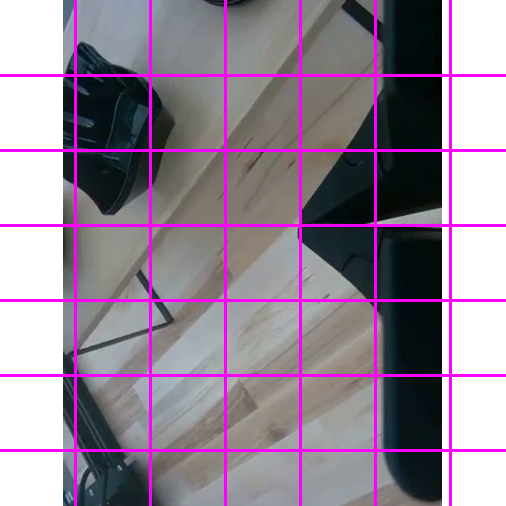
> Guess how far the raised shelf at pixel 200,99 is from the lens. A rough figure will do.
About 23 cm
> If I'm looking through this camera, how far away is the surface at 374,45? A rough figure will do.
About 31 cm
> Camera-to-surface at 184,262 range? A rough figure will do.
About 45 cm
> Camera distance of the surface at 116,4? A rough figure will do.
About 27 cm
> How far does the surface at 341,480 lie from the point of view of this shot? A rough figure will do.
About 36 cm
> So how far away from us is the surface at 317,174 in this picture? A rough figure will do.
About 35 cm
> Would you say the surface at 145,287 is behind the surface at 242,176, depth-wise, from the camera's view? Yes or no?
Yes
